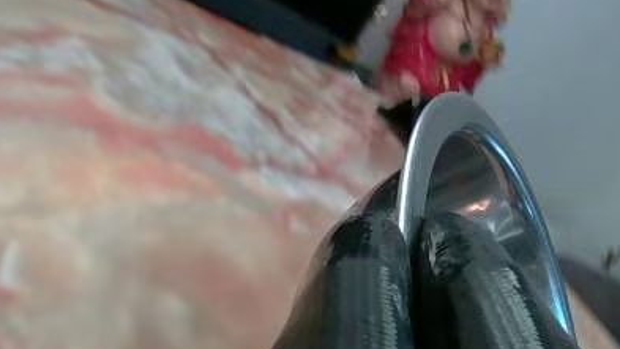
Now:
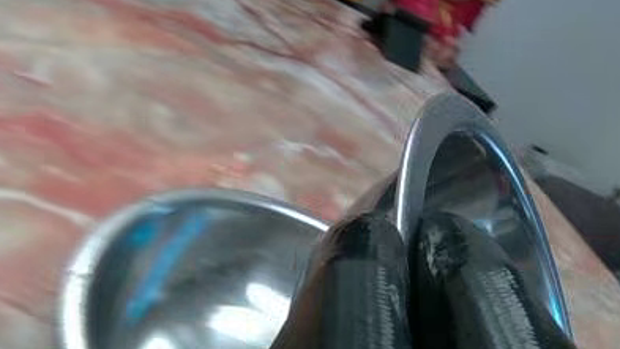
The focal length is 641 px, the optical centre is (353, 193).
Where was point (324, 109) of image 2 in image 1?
hidden
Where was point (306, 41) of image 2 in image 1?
[330, 147]
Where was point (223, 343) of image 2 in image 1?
out of view
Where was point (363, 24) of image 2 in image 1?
[382, 110]
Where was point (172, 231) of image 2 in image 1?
out of view
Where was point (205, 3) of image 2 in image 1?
[216, 108]
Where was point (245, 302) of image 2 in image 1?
out of view
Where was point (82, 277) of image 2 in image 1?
out of view
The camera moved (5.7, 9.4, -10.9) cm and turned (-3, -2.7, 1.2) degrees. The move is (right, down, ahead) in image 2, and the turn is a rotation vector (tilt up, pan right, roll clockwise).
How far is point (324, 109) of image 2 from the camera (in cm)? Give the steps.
In image 1: hidden, so can't triangulate
Depth ≈ 57.3 cm
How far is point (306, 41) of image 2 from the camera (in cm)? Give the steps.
In image 1: (330, 147)
Lens distortion: small
With the camera's turn undone = (330, 147) rotated by (3, 2.7, -1.2) degrees = (359, 113)
Parallax in y = 113 - 41 = 72 px
Pixels from centre = 113 - 193 = -80 px
Depth = (focal length × move down - pixels from centre × move ahead) / parallax = (641 × 9.4 - (-80) × (-10.9)) / 72 = (6025.4 - 872) / 72 = 5153.4 / 72 = 71.6 cm
